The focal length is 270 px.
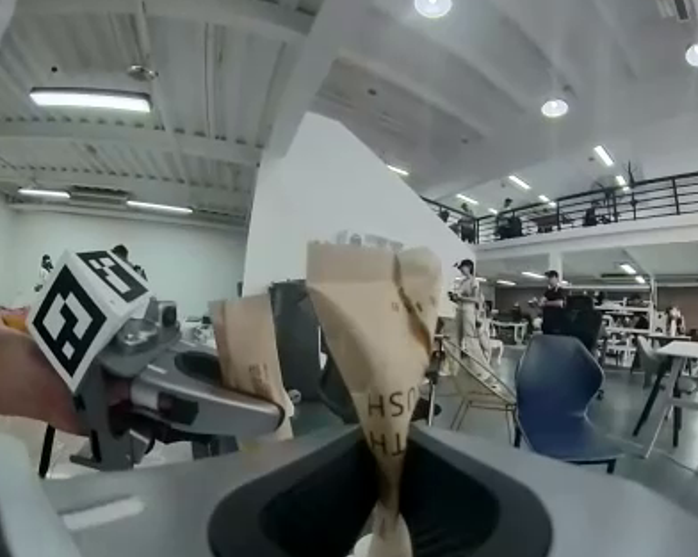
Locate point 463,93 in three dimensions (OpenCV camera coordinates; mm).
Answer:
(2474, -4303, 5124)

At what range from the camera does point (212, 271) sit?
5.15m

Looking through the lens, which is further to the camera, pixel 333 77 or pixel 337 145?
pixel 333 77

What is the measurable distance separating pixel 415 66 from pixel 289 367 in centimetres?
596.1

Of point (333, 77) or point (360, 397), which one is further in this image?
point (333, 77)

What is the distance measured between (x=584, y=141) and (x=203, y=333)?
25.287ft

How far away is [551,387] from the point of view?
3.309 feet

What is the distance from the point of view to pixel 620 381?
8.418 ft

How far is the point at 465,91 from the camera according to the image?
16.581ft

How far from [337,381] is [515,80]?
668.1cm

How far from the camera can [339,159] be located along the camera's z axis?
3.71 metres

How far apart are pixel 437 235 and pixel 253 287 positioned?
3170mm

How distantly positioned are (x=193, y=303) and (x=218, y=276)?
2.308 feet

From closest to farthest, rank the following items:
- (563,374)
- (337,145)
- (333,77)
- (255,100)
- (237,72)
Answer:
(563,374), (237,72), (255,100), (337,145), (333,77)

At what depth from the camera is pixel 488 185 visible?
740.6cm

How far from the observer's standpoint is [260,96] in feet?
7.00

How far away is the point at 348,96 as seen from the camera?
18.762ft

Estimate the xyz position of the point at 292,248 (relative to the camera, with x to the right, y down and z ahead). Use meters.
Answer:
(-0.687, -0.370, 3.290)

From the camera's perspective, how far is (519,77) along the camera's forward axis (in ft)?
13.81

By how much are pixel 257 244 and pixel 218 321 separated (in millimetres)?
2694

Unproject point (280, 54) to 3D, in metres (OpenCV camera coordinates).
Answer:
(-0.548, -1.623, 1.651)

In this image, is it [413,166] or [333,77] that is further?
[413,166]

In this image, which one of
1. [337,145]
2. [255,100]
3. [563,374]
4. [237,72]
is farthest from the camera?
[337,145]
